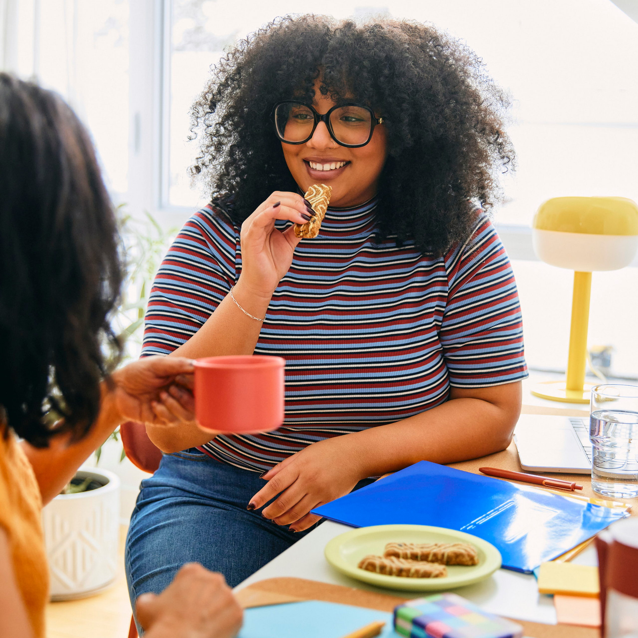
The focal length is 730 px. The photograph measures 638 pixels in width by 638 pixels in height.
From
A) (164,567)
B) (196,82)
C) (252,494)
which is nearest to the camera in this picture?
(164,567)

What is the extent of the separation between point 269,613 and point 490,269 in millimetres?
928

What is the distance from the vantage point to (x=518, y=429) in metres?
1.47

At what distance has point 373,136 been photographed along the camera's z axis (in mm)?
1517

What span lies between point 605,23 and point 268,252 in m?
1.64

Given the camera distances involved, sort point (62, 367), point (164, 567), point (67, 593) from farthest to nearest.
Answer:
point (67, 593), point (164, 567), point (62, 367)

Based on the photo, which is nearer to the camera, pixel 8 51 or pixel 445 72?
pixel 445 72

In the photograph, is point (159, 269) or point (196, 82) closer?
point (159, 269)

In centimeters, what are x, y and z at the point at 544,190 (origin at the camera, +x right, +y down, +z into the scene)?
(77, -44, 249)

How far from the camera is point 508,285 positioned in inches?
57.6

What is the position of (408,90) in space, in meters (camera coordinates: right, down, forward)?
(0.18, -0.46, 1.48)

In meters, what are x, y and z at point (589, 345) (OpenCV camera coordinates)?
(0.92, 0.09, 2.48)

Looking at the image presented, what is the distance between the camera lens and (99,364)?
82 centimetres

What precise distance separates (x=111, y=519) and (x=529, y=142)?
6.28ft

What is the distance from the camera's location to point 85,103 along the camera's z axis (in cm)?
276

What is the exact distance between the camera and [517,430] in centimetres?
145

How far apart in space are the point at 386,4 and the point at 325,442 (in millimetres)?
1815

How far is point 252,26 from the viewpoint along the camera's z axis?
107 inches

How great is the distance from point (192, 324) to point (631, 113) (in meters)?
1.71

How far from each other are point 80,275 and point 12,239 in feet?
0.25

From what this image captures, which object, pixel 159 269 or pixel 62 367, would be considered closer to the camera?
pixel 62 367

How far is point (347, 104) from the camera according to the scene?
146cm

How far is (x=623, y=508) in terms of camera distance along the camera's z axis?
103 centimetres
